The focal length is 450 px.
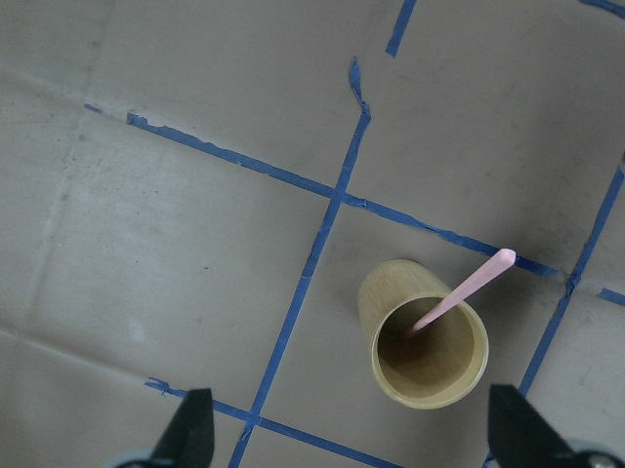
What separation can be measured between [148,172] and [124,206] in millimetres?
41

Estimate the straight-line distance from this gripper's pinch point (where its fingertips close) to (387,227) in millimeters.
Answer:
279

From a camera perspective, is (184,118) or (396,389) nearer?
(396,389)

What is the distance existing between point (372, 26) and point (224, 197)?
0.676ft

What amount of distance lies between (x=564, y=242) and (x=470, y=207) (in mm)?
95

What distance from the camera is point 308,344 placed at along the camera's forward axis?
44.2cm

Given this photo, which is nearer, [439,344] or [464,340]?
[464,340]

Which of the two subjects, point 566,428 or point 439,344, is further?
point 566,428

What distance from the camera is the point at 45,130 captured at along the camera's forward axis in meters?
0.424

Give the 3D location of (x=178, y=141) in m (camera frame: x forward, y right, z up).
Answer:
(0.422, -0.131, 0.083)

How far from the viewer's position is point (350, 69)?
1.343 feet

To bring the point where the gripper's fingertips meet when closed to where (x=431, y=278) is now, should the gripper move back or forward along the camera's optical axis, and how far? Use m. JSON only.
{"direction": "forward", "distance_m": 0.199}

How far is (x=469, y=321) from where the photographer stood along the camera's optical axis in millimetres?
314

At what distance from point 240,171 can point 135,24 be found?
0.163 meters

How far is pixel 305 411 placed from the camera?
451mm

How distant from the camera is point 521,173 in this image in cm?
41.6

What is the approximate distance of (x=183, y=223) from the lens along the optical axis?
431 millimetres

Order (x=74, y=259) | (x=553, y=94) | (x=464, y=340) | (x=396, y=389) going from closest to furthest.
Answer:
(x=396, y=389) < (x=464, y=340) < (x=553, y=94) < (x=74, y=259)

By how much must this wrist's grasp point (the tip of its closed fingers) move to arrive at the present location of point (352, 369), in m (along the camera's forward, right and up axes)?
(0.284, 0.022, -0.076)

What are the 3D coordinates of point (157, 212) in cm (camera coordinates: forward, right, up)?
(43.0, -15.3, 1.8)

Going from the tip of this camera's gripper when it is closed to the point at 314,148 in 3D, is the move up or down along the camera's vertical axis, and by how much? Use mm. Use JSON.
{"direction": "up", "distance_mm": 137}

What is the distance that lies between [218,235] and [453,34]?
283 mm

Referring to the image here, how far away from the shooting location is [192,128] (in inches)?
16.52

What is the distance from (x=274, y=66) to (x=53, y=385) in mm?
386

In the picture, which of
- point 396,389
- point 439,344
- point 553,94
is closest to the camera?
point 396,389

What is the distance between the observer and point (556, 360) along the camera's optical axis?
1.432ft

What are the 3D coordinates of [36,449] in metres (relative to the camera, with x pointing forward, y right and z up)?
(0.466, -0.293, -0.228)
